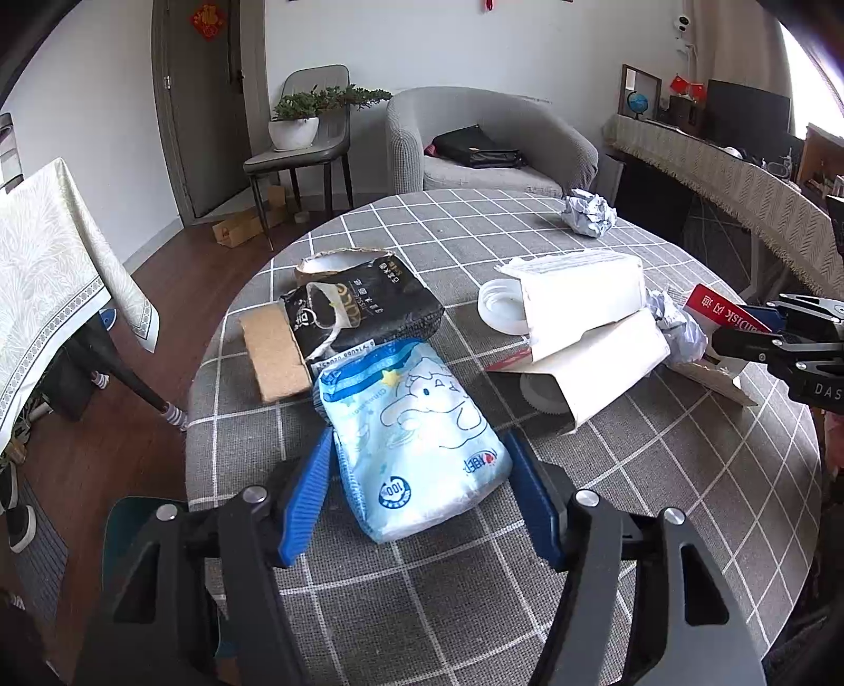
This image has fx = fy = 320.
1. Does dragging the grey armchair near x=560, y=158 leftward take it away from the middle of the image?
no
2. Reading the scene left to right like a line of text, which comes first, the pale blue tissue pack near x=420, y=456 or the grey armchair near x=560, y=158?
the pale blue tissue pack
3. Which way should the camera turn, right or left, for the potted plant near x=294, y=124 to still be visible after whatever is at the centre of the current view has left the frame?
left
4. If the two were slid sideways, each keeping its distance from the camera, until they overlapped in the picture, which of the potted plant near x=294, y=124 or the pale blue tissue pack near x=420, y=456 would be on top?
the pale blue tissue pack
